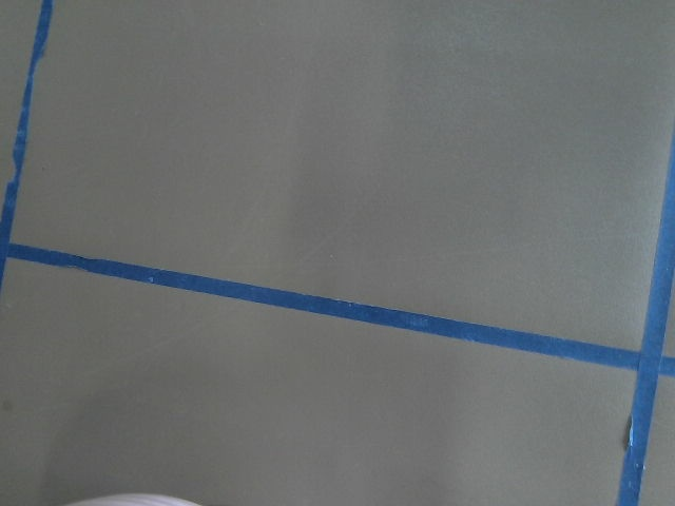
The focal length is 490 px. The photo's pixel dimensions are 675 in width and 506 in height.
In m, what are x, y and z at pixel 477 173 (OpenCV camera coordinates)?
(0.079, -0.045, 0.279)

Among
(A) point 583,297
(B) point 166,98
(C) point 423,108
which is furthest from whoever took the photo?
(B) point 166,98

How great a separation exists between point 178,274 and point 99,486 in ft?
0.473

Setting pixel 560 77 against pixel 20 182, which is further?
pixel 20 182

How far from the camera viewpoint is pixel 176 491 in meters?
0.300

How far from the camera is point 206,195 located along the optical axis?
30.7 centimetres

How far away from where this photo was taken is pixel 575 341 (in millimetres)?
265

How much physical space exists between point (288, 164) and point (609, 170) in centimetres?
18.2

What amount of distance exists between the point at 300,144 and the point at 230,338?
4.97 inches

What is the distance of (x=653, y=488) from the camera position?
0.837ft

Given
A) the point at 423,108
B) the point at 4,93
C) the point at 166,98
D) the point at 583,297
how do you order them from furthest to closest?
1. the point at 4,93
2. the point at 166,98
3. the point at 423,108
4. the point at 583,297

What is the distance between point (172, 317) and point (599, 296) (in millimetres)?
250

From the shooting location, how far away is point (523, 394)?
26.9 centimetres

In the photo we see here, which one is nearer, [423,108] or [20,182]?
[423,108]

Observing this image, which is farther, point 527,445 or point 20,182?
point 20,182

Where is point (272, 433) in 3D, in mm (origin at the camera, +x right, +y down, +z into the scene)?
(-40, 109, 292)

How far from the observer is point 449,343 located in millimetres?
277

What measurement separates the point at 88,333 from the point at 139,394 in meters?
0.053

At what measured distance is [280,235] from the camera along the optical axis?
0.297 meters

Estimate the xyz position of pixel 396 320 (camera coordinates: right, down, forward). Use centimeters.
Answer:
(3.3, 4.0, 28.3)

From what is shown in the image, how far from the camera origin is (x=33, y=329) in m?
0.322

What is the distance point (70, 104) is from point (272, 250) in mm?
173

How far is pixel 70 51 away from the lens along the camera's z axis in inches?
12.96
